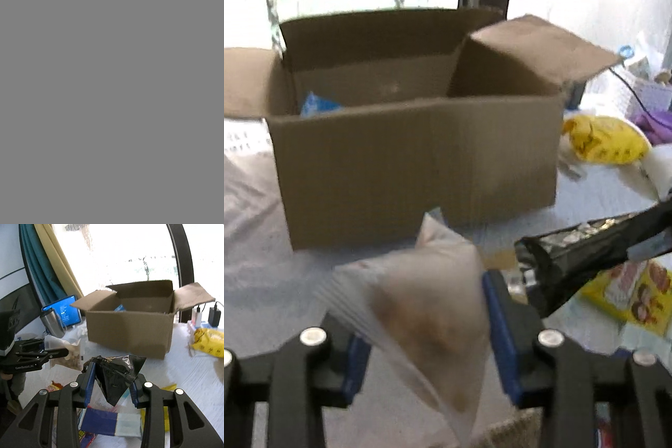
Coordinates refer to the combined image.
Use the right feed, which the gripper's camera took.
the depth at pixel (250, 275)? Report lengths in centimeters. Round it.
Close to 25 centimeters.
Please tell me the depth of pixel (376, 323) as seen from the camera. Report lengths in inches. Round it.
It's 3 inches away.
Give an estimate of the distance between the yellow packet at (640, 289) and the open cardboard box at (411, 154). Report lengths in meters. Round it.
0.24 meters
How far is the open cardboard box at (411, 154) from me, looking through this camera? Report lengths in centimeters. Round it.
24 centimeters, roughly.
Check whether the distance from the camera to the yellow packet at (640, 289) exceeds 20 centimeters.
Yes
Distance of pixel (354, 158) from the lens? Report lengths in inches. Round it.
About 9 inches.
